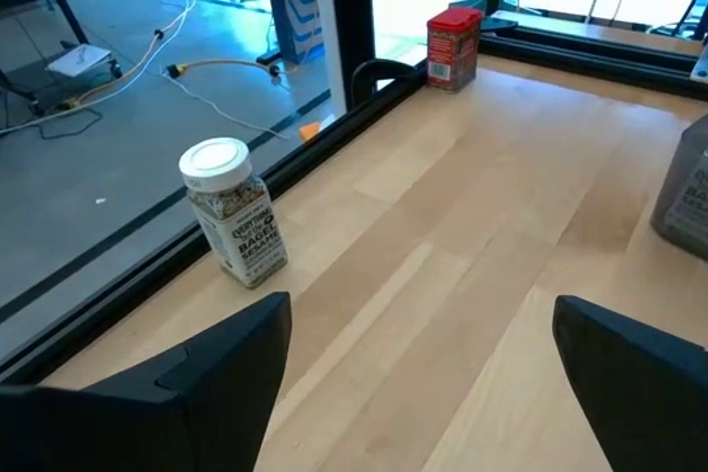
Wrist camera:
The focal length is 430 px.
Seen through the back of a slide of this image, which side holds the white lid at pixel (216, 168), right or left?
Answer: right
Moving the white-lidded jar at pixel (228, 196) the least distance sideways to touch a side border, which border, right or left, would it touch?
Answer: left
